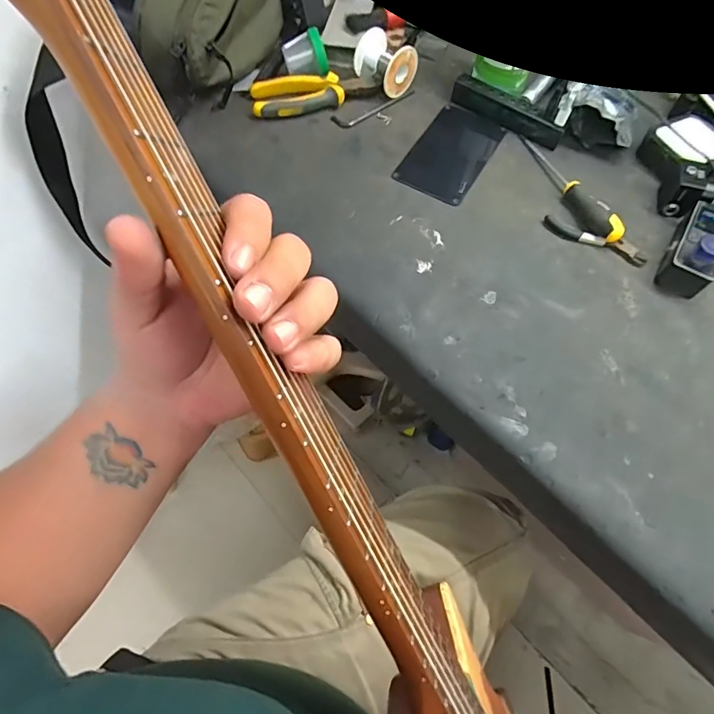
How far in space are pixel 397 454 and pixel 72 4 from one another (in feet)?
3.47

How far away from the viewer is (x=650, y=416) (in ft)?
1.24

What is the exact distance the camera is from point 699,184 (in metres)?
0.45

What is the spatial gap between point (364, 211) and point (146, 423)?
313mm

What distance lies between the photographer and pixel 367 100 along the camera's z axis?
550 mm

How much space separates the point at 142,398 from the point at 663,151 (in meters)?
0.57

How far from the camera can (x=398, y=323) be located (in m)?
0.41

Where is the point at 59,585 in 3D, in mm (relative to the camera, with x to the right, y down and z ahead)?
(-176, 135, 267)

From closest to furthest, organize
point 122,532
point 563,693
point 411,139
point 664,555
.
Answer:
point 122,532 < point 664,555 < point 411,139 < point 563,693

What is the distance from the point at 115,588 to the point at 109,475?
1.02 meters

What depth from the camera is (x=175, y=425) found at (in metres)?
0.27

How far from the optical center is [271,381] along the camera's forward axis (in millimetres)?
202

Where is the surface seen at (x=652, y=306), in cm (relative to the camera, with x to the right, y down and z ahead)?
(28.0, -4.8, 42.8)

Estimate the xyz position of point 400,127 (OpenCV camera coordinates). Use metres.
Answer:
(0.052, -0.269, 0.530)

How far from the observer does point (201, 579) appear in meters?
1.14

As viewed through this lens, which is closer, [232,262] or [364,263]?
[232,262]

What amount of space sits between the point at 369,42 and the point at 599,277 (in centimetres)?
38.3

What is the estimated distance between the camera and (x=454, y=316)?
0.42 meters

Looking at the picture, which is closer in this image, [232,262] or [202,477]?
[232,262]

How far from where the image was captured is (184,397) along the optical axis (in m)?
0.26

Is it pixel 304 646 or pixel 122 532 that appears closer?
pixel 122 532

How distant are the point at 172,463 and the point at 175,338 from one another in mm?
93

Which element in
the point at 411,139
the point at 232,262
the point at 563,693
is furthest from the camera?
the point at 563,693
